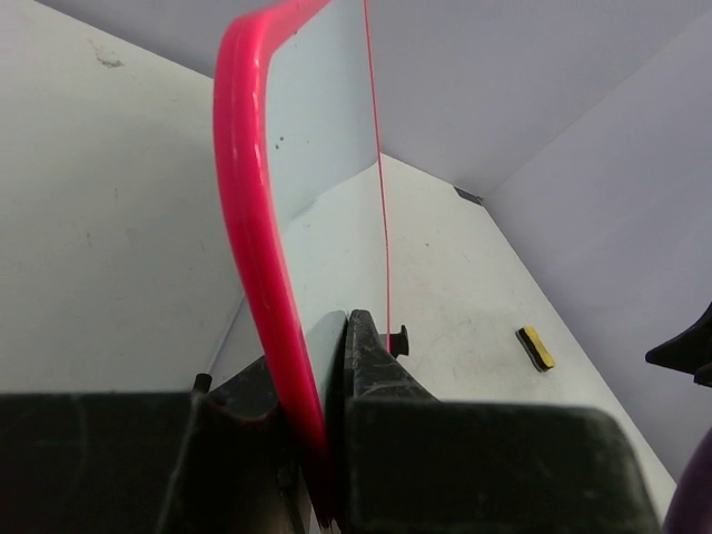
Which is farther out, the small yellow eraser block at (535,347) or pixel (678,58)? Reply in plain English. Pixel (678,58) is farther.
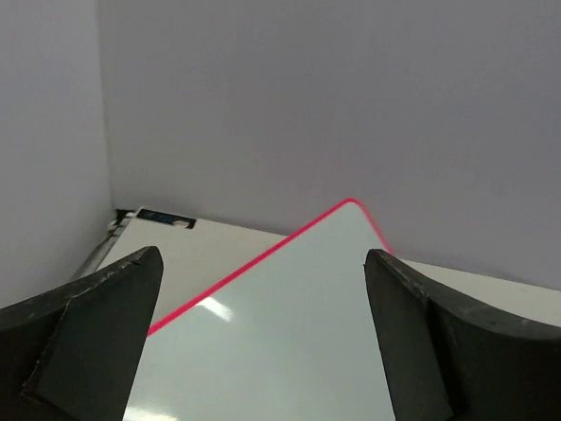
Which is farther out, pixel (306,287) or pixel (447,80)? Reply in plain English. Pixel (447,80) is farther.
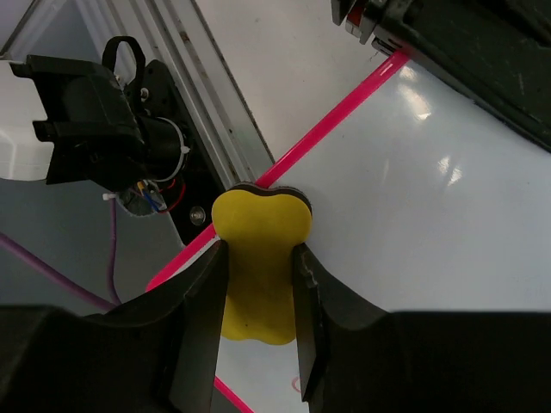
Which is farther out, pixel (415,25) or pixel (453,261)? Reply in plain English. Pixel (453,261) is farther.
